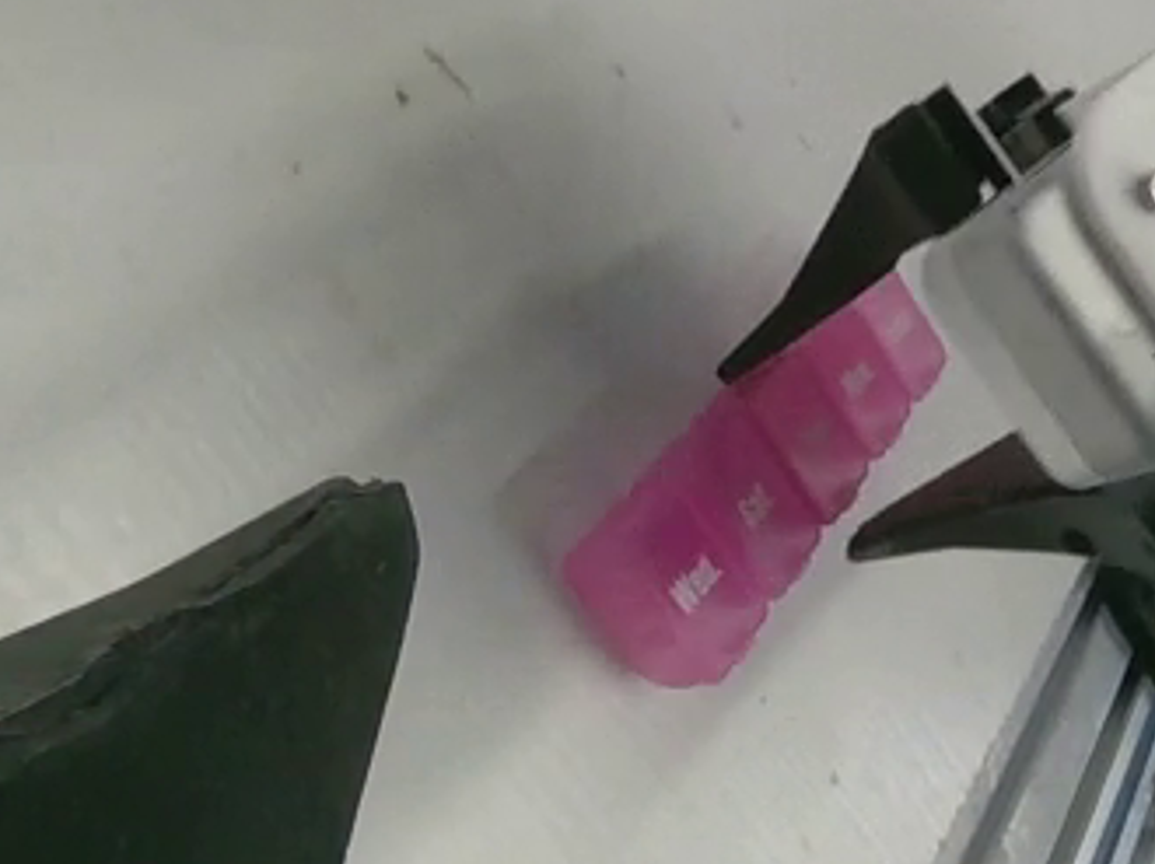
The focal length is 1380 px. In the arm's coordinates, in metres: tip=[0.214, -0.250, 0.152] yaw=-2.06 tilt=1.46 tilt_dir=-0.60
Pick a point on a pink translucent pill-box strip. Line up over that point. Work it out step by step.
Pink translucent pill-box strip: pixel (677, 575)
Spot straight below the gripper: (210, 729)
Gap right in the image ≈ 0.082 m
Gap up in the image ≈ 0.045 m
Image right, in the arm's axes = (cos(yaw), sin(yaw)) = (cos(-2.06), sin(-2.06)) = (-0.470, -0.883)
Image up, in the arm's axes = (-sin(yaw), cos(yaw)) = (0.883, -0.470)
Move = gap right * image right + gap up * image up = 0.082 * (-0.470, -0.883) + 0.045 * (0.883, -0.470) = (0.001, -0.094) m
Target = tip + move = (0.214, -0.250) + (0.001, -0.094) = (0.215, -0.344) m
Length of the move = sqrt(0.001^2 + (-0.094)^2) = 0.094 m
Lined up before the move (within 0.02 m)? 0.094 >= 0.02, so no
